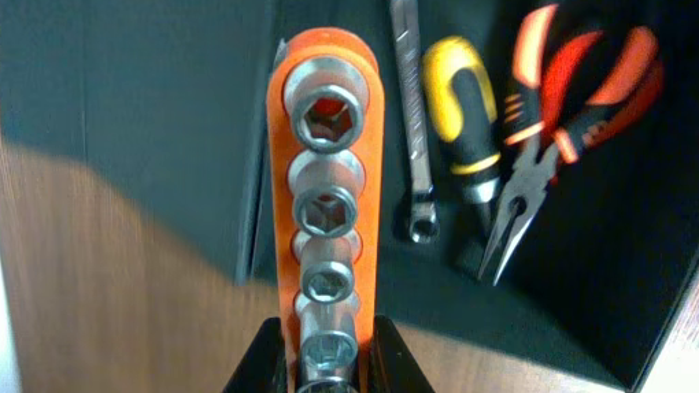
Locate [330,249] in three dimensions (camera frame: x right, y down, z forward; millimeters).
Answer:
(-3, 9, 74)

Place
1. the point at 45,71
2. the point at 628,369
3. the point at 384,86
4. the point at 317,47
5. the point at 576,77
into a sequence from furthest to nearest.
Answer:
1. the point at 45,71
2. the point at 384,86
3. the point at 576,77
4. the point at 628,369
5. the point at 317,47

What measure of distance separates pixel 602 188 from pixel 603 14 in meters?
0.089

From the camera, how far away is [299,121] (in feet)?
0.212

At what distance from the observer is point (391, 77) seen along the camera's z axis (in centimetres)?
24.9

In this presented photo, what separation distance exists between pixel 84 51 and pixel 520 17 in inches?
10.61

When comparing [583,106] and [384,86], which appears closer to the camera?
[583,106]

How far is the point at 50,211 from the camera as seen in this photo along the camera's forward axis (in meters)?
0.343

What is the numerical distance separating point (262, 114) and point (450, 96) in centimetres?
9.4

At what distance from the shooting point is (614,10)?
0.711 feet

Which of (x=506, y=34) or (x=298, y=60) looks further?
(x=506, y=34)

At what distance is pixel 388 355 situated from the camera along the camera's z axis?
2.92 inches

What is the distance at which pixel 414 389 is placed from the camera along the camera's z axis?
0.210 feet

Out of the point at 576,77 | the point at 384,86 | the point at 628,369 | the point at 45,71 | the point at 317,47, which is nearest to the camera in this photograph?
the point at 317,47

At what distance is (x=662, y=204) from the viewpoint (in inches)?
7.77

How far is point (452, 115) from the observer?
223mm

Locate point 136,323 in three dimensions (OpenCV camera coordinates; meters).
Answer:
(-0.177, 0.105, 0.363)

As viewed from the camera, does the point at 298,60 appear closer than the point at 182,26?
Yes

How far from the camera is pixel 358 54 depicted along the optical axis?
66mm

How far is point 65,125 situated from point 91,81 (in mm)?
52

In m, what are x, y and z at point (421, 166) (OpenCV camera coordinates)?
(0.041, -0.018, 0.258)

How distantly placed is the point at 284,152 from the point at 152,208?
0.674 ft

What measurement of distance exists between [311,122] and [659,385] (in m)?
0.317
